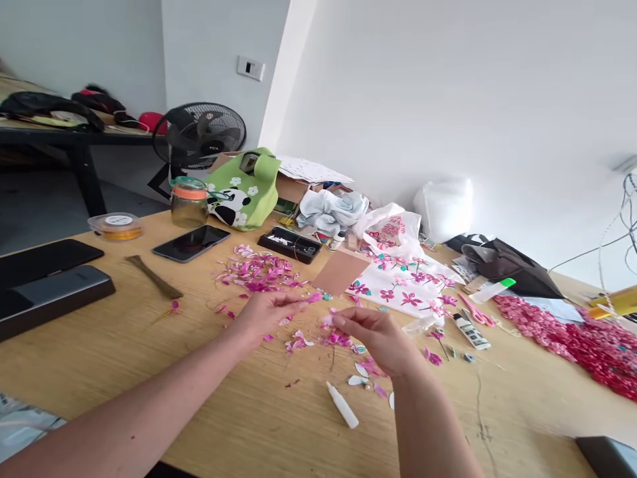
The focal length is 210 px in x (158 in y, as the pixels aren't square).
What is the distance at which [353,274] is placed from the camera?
44.1 centimetres

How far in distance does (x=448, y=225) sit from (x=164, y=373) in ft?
3.96

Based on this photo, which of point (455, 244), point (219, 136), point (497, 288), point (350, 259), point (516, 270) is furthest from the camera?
point (455, 244)

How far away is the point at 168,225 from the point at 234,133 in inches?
29.09

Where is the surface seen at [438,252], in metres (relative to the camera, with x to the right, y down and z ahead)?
(0.555, 0.080, 0.947)

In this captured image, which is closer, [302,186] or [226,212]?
[226,212]

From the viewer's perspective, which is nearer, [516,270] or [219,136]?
[516,270]

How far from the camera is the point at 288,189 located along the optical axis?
0.68 meters

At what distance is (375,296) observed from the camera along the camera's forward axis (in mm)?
508

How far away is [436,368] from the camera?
394mm

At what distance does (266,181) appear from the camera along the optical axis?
52.5 cm

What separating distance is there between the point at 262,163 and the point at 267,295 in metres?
0.41

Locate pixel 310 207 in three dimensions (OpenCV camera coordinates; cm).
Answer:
(-2.8, -14.7, 72.9)

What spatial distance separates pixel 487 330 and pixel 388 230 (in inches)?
19.13

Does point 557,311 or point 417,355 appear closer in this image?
point 417,355

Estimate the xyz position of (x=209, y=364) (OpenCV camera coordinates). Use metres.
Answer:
(-0.120, 0.182, 0.231)

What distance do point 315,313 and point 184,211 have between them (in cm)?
44.8

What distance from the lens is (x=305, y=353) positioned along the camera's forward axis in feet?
1.14

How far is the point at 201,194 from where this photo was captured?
0.50 meters

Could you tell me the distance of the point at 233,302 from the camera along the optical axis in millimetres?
388

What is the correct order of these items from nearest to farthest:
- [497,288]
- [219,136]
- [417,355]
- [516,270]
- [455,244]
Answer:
[417,355] < [497,288] < [516,270] < [219,136] < [455,244]

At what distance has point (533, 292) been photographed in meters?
0.75

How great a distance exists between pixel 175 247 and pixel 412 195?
1.15m
